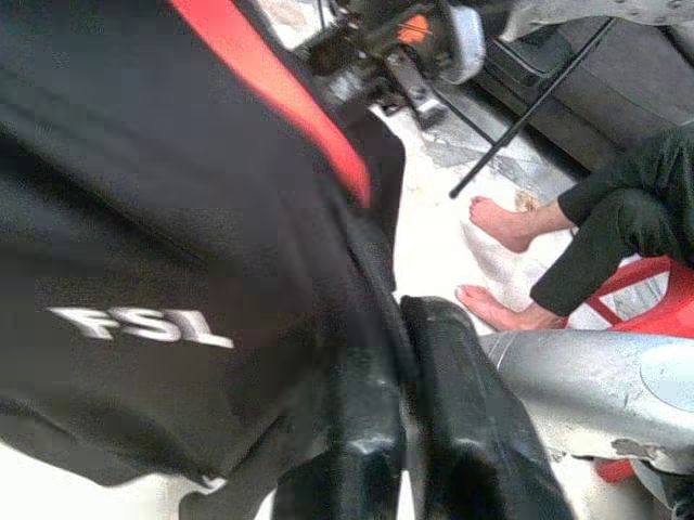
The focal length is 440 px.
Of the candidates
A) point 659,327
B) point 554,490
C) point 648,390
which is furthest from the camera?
point 659,327

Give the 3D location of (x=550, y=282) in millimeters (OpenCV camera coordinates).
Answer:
(445, 45, 964)

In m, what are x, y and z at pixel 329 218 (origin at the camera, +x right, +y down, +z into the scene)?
(-0.004, -0.008, 0.081)

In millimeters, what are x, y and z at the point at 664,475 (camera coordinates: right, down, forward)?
(190, 128, 263)

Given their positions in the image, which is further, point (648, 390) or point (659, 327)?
point (659, 327)

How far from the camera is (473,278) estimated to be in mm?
1213

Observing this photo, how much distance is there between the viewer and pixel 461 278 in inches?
47.12

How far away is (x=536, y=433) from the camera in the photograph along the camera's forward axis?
6.3cm

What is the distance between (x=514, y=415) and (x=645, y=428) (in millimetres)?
258

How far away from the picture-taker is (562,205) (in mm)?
963

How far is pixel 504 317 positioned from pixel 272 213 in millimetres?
1122

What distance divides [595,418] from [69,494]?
73.3cm

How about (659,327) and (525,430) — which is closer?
(525,430)

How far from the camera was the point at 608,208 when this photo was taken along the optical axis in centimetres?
86.4

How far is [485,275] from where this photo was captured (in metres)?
1.236

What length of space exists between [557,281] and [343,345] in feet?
3.249

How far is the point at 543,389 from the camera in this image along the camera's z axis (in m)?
0.290

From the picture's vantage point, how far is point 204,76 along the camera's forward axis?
8.9cm

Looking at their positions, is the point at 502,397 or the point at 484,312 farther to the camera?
the point at 484,312

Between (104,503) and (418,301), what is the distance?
30.96 inches

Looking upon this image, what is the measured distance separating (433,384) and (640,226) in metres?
0.955

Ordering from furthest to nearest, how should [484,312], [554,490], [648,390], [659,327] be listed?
[484,312] → [659,327] → [648,390] → [554,490]

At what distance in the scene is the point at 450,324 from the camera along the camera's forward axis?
74mm
